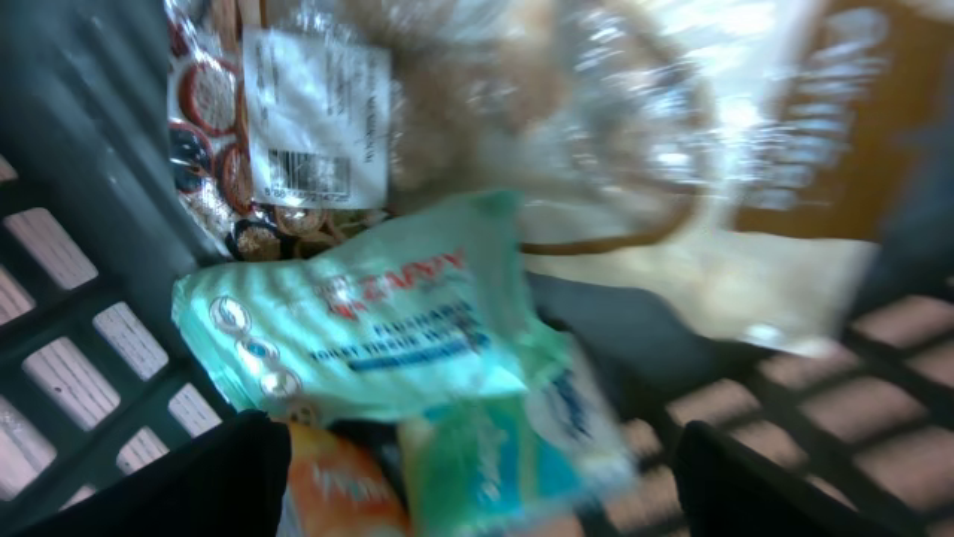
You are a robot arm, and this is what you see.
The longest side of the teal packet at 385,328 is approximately 11.4 centimeters.
